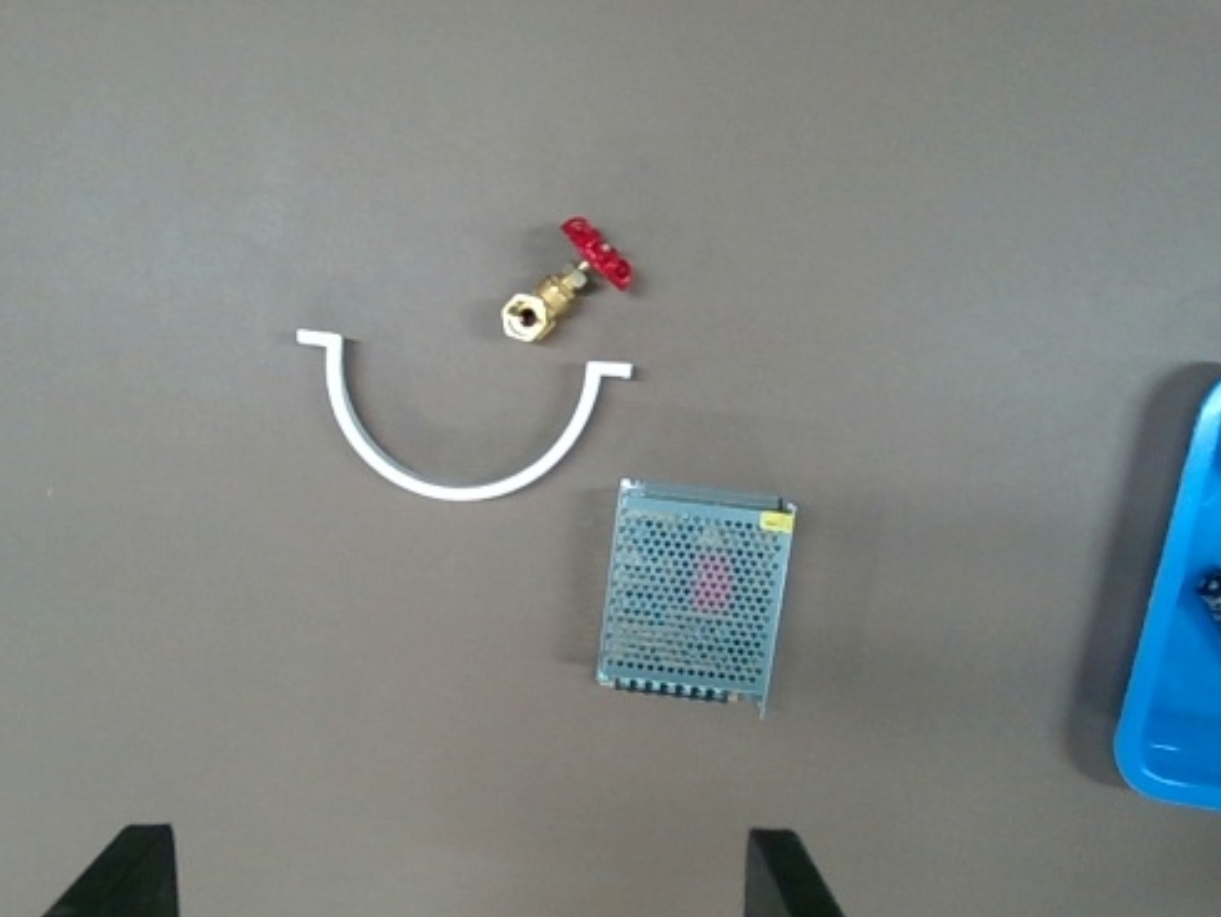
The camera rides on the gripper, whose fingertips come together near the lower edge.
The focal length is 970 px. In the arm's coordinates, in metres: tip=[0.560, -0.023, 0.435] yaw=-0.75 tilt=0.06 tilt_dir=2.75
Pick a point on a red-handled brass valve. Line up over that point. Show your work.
Red-handled brass valve: at (532, 317)
Spot straight below the gripper: (542, 540)
Offset right in the image ≈ -0.002 m
Offset up in the image ≈ 0.135 m
Image right, in the arm's axes = (cos(yaw), sin(yaw)) = (cos(-0.75), sin(-0.75)) = (0.732, -0.682)
Image up, in the arm's axes = (-sin(yaw), cos(yaw)) = (0.682, 0.732)
Move = offset right × image right + offset up × image up = -0.002 × (0.732, -0.682) + 0.135 × (0.682, 0.732) = (0.091, 0.100) m
Target = tip + move = (0.560, -0.023) + (0.091, 0.100) = (0.651, 0.077) m
Distance to move = √(0.091² + 0.100²) = 0.135 m
Lined up to begin with (within 0.02 m)? 0.135 ≥ 0.02, so no
